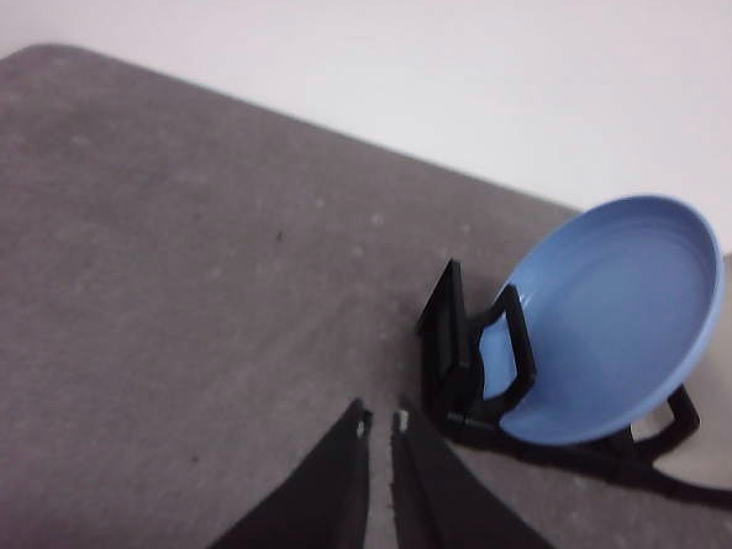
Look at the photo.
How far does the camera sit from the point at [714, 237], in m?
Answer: Approx. 0.335 m
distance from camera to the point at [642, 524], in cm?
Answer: Approx. 40.1 cm
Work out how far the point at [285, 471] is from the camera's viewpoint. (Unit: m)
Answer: Approx. 0.350 m
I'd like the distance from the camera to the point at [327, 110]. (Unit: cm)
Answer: Approx. 75.7 cm
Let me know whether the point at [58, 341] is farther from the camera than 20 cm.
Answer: Yes
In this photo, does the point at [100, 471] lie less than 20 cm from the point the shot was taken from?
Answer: No
